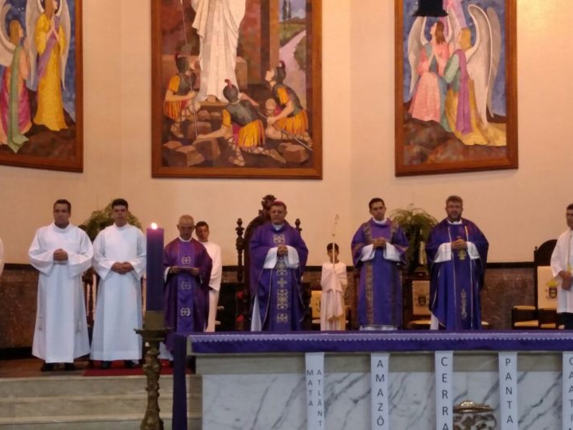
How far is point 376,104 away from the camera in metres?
15.4

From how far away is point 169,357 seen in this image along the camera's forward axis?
10.7 meters

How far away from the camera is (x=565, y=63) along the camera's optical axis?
13801 mm

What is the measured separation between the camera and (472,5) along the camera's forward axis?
14.5 metres

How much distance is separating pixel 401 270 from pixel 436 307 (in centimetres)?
99

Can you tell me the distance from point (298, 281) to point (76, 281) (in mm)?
2334

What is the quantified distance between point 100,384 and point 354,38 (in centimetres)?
846

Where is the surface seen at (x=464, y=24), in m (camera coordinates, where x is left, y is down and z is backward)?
(-2.56, -2.75, -14.57)

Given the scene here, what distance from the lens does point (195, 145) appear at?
1518 cm

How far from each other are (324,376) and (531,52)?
30.2ft

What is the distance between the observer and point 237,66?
15.3 m

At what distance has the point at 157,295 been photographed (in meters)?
4.92

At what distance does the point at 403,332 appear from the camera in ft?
20.5

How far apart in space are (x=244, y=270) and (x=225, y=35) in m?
3.95

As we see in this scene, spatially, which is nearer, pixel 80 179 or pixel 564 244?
pixel 564 244

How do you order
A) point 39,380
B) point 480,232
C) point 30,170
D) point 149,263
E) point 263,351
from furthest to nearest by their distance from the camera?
point 30,170 → point 480,232 → point 39,380 → point 263,351 → point 149,263

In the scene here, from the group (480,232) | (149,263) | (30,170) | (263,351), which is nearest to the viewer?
(149,263)

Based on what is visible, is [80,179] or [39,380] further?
[80,179]

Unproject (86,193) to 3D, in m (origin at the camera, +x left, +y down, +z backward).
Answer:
(2.81, -0.31, -14.26)

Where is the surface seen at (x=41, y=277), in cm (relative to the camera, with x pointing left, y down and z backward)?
(247, 63, -1023)

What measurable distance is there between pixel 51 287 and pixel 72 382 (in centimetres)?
160

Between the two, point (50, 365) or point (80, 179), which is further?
point (80, 179)

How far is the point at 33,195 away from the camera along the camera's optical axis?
1345 cm
